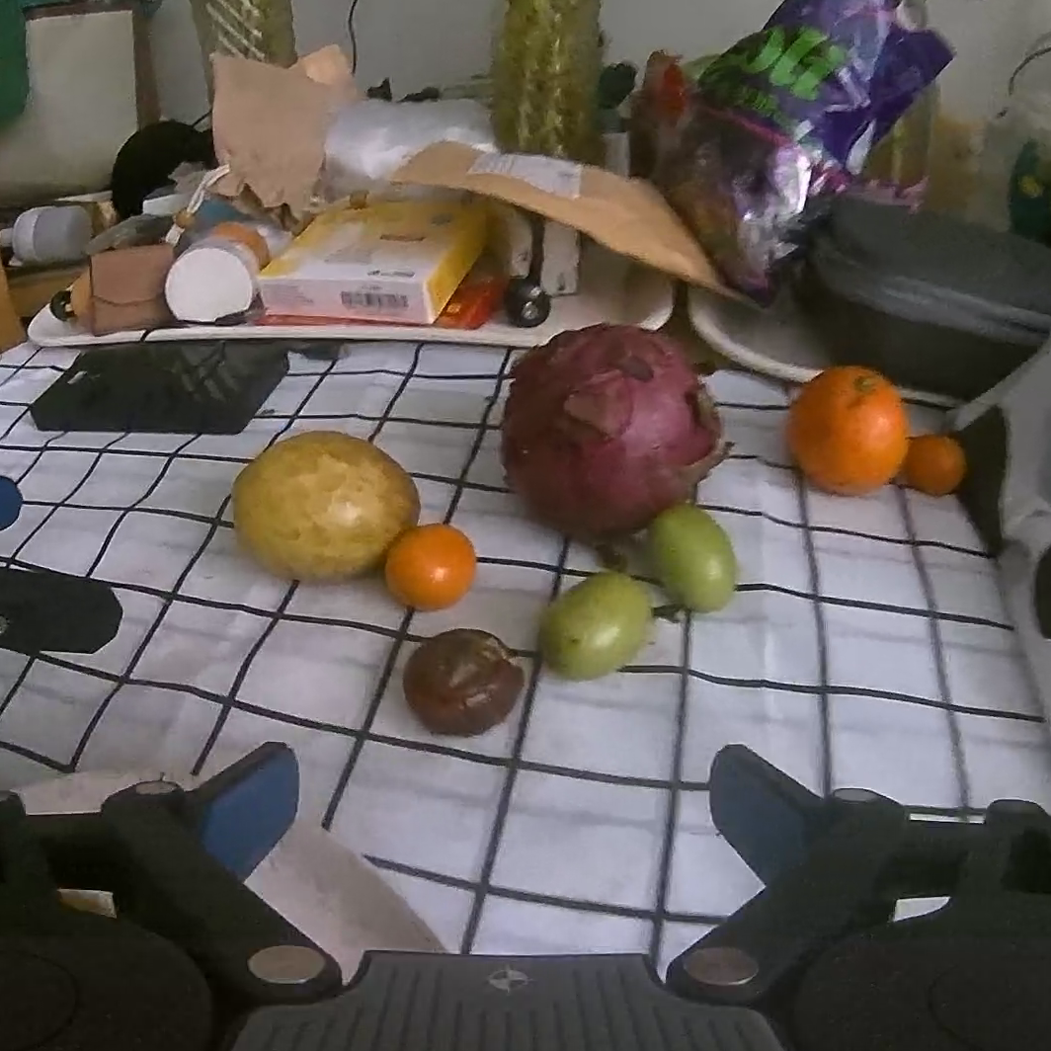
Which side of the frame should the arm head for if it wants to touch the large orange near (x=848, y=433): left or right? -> right
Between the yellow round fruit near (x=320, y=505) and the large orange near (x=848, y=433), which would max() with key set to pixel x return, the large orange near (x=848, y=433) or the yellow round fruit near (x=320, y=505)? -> the large orange
